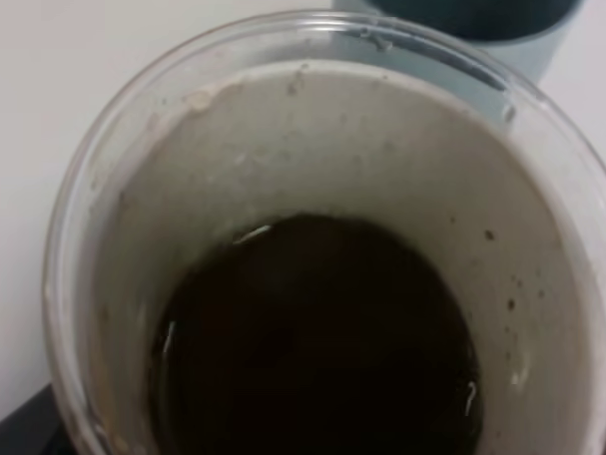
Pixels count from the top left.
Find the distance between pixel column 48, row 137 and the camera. 244 mm
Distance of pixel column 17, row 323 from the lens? 198 mm
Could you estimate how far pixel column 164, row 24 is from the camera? 287 mm
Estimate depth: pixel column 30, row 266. 211 mm
